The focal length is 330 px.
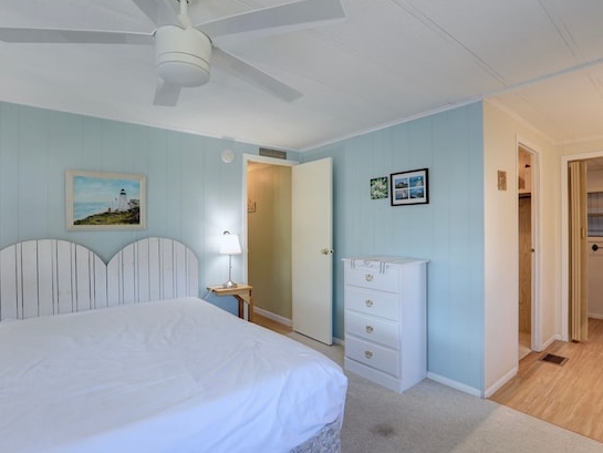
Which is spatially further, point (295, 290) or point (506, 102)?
point (295, 290)

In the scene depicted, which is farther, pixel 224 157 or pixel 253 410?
pixel 224 157

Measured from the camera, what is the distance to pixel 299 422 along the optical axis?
4.87 feet

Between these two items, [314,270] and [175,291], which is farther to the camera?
[314,270]

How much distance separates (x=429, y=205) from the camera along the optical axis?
298 cm

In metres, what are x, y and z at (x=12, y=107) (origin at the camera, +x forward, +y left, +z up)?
(2.68, 2.29, 0.94)

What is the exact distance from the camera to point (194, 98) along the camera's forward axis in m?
2.65

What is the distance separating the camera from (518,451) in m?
1.99

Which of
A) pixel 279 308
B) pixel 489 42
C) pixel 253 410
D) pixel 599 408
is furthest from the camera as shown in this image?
pixel 279 308

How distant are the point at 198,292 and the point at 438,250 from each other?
7.93 feet

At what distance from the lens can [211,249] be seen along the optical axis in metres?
3.68

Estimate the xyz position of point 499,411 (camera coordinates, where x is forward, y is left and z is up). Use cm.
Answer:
(241, -144, -134)

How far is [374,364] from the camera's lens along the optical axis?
2922 millimetres

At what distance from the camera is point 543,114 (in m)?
3.00

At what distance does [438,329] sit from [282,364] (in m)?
1.86

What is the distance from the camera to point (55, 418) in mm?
1202

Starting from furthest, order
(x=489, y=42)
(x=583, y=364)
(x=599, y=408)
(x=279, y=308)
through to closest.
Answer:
(x=279, y=308)
(x=583, y=364)
(x=599, y=408)
(x=489, y=42)

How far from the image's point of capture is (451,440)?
2110 mm

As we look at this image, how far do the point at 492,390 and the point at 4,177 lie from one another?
4.23 metres

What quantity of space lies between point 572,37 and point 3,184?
3.96 m

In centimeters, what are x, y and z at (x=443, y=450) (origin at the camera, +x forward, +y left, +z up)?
(202, -86, -135)

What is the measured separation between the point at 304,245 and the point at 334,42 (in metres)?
2.60

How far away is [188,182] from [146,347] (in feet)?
6.55
